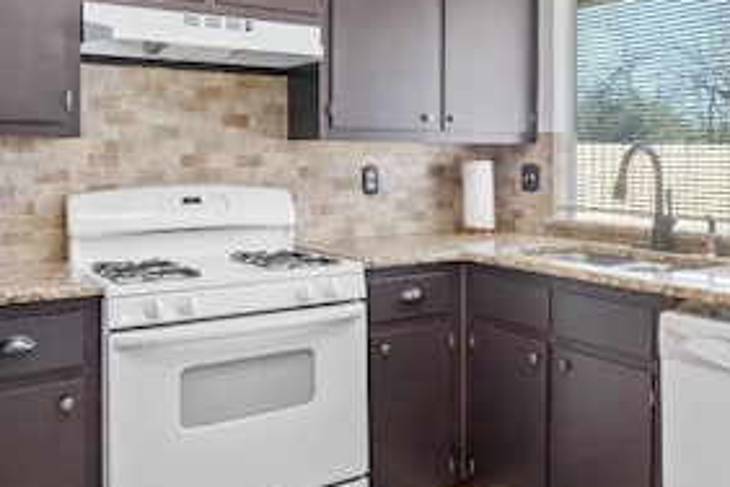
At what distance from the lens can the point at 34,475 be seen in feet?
7.98

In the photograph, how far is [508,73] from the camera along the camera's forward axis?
3.54m

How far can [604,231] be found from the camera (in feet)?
10.8

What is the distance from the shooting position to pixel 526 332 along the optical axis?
279 cm

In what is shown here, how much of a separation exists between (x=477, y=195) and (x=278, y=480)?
1.55m

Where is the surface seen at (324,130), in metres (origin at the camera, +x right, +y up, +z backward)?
(-0.14, 0.44, -3.11)

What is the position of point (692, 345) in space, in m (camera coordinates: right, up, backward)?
(0.88, -0.28, -2.10)

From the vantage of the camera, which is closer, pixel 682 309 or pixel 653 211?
pixel 682 309

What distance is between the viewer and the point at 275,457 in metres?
2.68

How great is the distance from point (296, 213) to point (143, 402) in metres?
1.10

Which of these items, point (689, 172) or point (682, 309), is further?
point (689, 172)

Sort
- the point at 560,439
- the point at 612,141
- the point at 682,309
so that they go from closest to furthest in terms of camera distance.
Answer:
the point at 682,309, the point at 560,439, the point at 612,141

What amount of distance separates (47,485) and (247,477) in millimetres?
537

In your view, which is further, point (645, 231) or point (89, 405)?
point (645, 231)

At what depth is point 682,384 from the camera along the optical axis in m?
2.16

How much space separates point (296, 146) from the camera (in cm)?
339

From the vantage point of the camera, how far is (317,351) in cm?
273

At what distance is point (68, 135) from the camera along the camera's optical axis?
2707 millimetres

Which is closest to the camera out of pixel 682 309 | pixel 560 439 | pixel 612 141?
pixel 682 309

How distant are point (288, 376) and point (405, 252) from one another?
63 cm

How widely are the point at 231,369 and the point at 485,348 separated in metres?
0.93

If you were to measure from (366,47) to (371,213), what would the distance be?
0.78 meters

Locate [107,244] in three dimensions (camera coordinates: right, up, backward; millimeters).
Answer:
(-852, 11, -2936)
